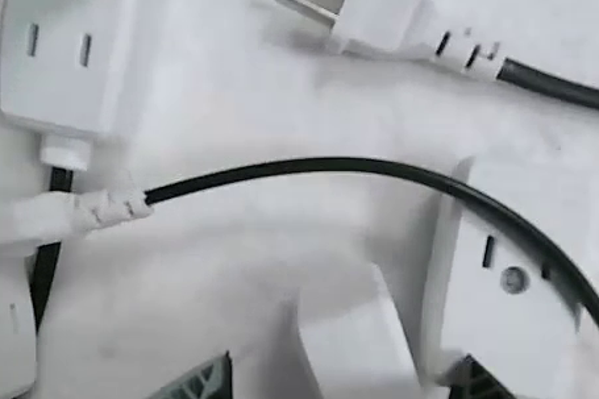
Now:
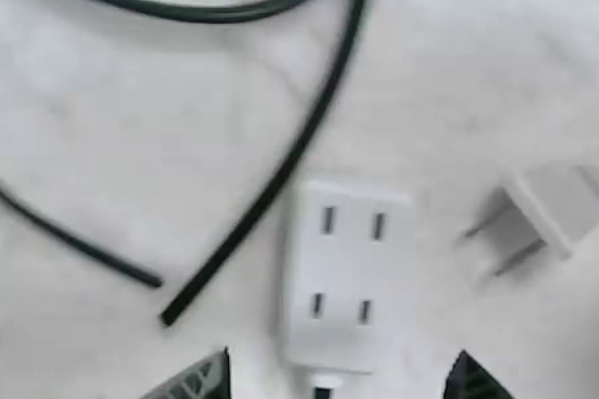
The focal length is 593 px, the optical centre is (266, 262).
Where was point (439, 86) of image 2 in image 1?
out of view
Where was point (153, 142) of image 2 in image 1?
out of view
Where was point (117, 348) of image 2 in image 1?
out of view
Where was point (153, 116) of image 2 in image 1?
out of view
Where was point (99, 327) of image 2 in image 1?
out of view
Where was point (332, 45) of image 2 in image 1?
out of view
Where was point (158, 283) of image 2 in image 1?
out of view
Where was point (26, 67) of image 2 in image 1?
out of view
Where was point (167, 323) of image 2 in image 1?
out of view
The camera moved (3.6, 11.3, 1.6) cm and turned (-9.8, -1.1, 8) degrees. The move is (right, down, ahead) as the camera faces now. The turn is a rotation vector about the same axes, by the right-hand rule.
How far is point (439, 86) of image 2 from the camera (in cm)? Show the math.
Match in image 1: out of view, so can't triangulate
Depth ~ 14.9 cm
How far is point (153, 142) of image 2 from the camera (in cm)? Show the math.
Match in image 1: out of view, so can't triangulate
Depth ~ 15.8 cm
